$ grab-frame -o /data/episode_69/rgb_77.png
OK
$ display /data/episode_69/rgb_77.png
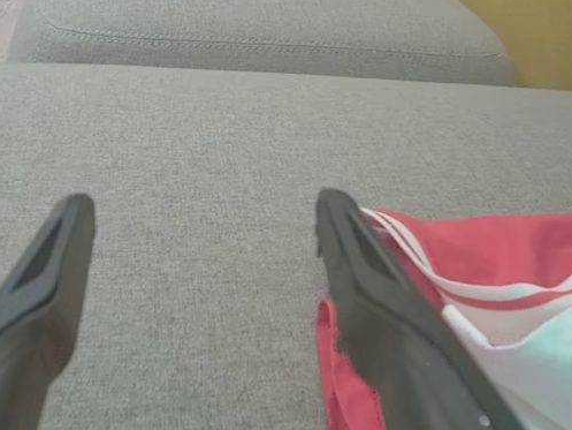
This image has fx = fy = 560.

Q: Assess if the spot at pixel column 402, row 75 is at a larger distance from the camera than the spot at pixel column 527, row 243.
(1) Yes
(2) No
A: (1)
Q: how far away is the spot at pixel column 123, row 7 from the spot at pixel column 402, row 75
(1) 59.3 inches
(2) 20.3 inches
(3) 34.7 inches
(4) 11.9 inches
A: (4)
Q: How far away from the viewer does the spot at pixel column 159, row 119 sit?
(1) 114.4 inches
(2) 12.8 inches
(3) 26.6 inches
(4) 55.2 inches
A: (2)
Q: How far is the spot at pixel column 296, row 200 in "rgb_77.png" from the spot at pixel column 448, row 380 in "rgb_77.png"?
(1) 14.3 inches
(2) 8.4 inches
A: (2)
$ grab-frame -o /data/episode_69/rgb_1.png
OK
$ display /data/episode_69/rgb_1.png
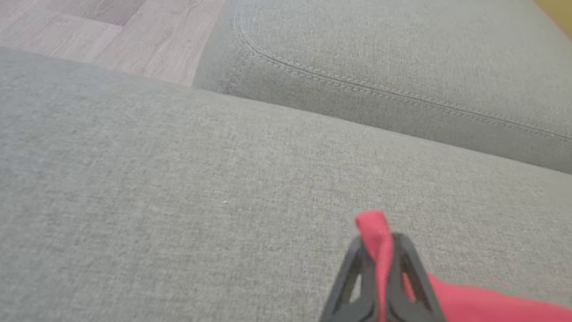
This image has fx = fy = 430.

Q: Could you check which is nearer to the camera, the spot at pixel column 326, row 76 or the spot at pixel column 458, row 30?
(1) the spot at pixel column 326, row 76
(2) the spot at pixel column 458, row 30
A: (1)
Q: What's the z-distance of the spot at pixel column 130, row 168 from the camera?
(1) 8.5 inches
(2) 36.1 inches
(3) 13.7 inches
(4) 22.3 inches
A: (1)
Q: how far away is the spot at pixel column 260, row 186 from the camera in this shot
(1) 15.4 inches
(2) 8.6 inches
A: (2)
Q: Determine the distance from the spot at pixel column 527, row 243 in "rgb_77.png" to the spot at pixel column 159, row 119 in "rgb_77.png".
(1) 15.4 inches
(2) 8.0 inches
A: (2)
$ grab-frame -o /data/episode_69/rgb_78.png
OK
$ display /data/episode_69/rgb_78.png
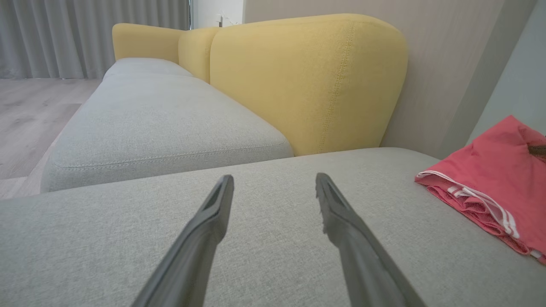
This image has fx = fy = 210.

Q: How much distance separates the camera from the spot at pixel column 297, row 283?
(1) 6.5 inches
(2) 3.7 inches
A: (1)
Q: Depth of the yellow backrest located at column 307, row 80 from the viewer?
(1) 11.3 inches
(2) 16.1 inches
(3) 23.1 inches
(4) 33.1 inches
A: (3)
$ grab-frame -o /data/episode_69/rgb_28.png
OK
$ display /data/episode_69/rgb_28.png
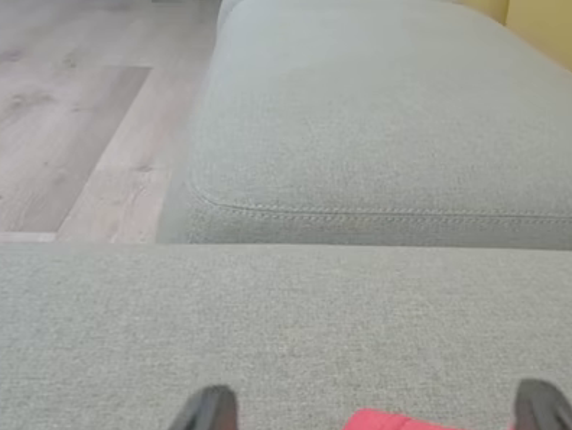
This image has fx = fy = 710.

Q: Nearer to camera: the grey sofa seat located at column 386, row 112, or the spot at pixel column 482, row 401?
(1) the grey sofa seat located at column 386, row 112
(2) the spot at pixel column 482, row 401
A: (2)
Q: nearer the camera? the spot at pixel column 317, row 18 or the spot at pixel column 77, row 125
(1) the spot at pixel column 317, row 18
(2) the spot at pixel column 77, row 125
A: (1)
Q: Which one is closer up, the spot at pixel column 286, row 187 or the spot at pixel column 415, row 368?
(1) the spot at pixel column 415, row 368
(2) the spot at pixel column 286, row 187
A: (1)
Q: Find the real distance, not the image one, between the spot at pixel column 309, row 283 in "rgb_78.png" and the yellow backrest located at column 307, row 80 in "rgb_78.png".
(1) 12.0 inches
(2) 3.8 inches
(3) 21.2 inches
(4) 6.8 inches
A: (3)
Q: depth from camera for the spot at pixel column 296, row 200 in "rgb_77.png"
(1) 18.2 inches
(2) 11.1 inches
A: (2)
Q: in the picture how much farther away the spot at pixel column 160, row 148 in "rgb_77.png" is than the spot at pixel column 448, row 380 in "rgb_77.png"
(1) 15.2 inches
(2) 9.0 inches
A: (2)
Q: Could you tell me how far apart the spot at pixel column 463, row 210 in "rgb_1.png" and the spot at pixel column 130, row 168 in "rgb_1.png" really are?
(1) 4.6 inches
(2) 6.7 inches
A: (2)
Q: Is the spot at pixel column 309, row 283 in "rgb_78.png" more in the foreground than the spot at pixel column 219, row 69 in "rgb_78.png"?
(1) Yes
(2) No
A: (1)
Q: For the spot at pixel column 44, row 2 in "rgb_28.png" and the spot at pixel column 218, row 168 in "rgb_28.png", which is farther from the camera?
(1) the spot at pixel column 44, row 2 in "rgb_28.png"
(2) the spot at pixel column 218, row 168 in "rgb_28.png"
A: (1)
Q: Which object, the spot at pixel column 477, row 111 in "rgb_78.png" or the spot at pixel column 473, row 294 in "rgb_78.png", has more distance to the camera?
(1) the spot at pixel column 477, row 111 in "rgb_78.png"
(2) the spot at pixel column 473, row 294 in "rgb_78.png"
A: (1)
